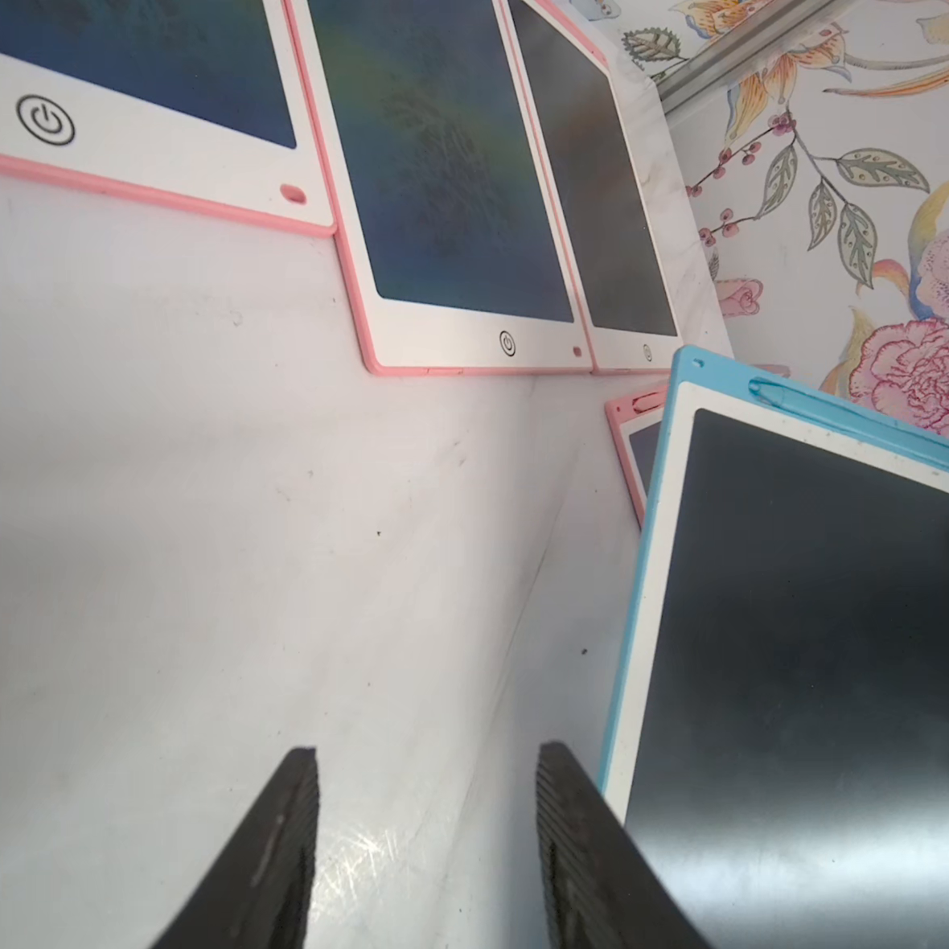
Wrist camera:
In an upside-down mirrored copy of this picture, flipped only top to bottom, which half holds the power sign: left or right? left
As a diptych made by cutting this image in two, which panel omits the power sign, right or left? right
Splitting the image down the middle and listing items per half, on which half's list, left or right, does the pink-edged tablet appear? left
